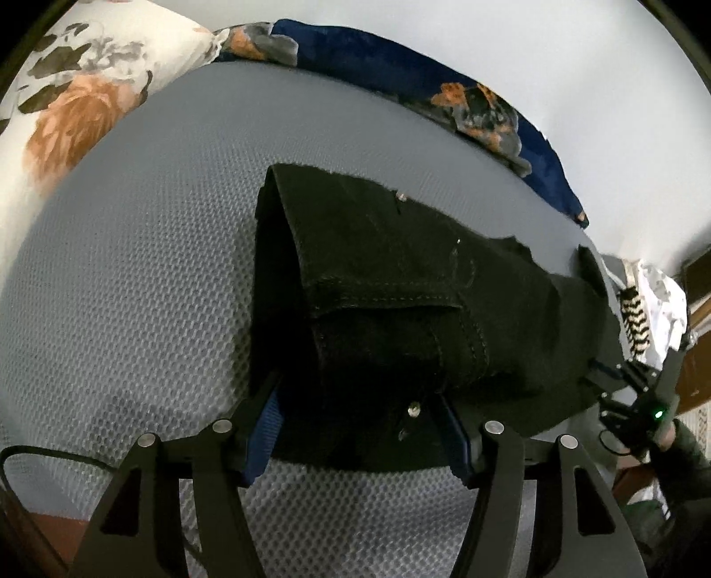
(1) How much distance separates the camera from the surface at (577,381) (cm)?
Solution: About 25.2 cm
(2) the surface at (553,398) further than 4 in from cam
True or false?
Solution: True
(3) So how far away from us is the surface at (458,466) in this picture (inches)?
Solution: About 2.8 in
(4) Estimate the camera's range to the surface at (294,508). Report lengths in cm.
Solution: About 11.9 cm
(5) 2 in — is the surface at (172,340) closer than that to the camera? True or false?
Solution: False
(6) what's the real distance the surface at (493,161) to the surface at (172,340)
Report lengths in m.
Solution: About 0.607 m
